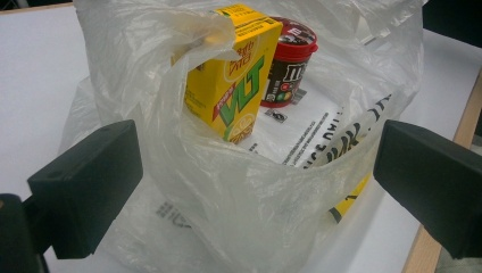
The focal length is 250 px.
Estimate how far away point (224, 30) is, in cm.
12.0
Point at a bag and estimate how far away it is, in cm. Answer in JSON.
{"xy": [256, 216], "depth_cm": 10.1}
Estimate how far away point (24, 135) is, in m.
0.202
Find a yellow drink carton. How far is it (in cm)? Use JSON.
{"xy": [233, 85], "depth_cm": 16.5}
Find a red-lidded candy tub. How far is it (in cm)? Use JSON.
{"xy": [290, 63], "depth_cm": 23.4}
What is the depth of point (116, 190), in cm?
7.0
